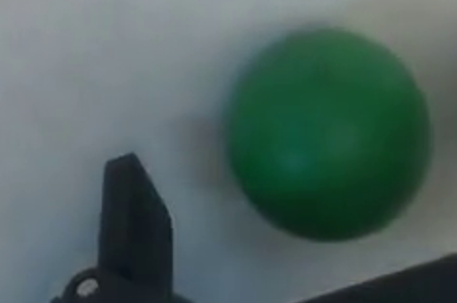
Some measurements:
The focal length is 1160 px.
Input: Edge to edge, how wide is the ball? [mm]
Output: Approximately 44mm
